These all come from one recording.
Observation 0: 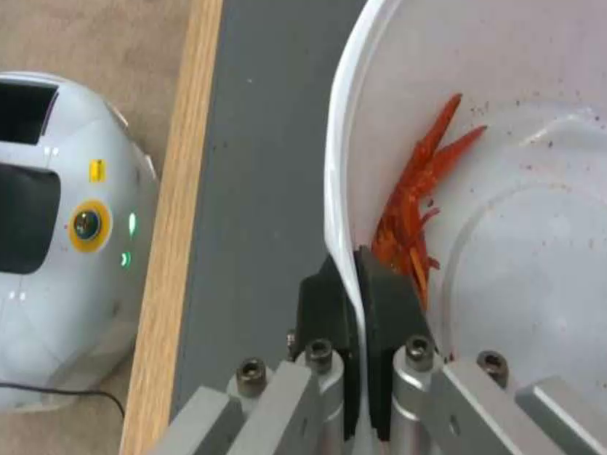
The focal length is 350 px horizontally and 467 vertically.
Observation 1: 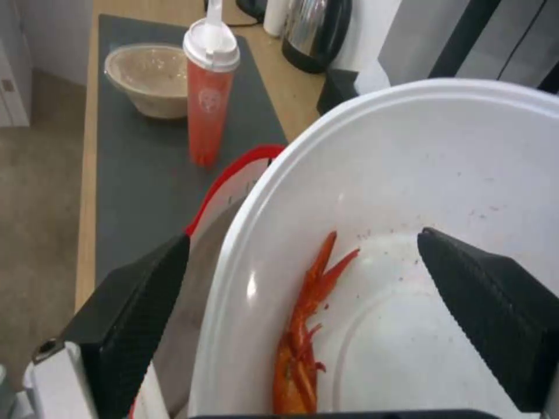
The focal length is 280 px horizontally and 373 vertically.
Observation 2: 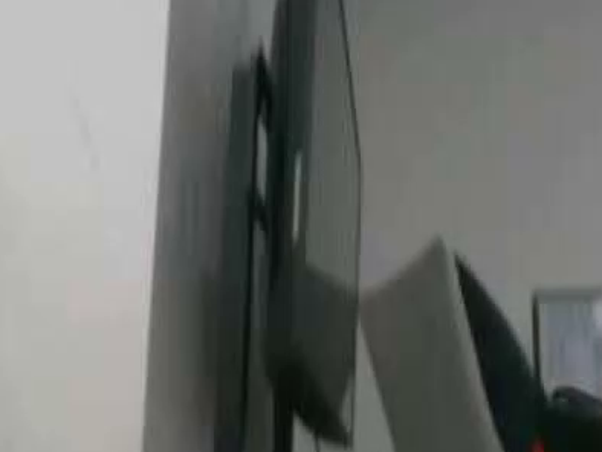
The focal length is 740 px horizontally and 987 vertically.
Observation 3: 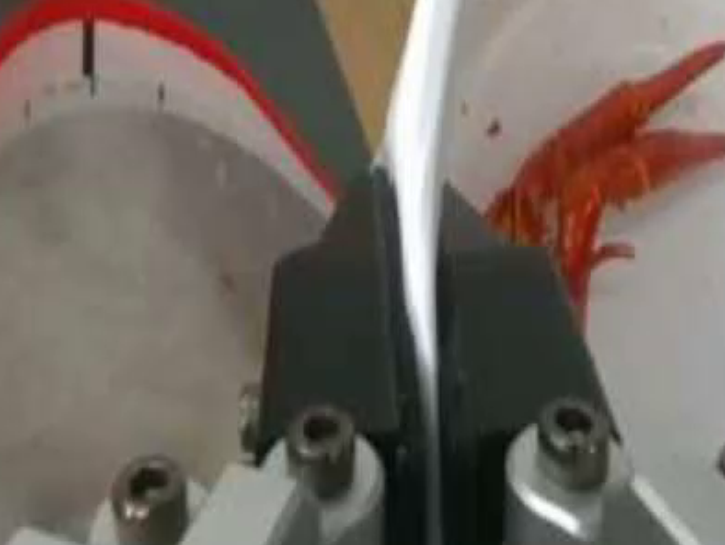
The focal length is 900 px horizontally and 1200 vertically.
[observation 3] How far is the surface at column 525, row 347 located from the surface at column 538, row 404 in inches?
approx. 0.3 inches
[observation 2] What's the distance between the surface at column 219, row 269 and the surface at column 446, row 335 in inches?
approx. 30.7 inches
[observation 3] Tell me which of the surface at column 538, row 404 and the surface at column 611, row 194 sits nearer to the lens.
the surface at column 538, row 404
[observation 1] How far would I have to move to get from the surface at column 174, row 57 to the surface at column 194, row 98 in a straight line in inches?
approx. 8.4 inches
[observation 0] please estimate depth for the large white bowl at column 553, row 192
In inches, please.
approx. 6.7 inches
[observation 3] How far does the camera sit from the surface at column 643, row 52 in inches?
approx. 8.0 inches
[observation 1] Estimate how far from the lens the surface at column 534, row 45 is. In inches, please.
approx. 35.0 inches
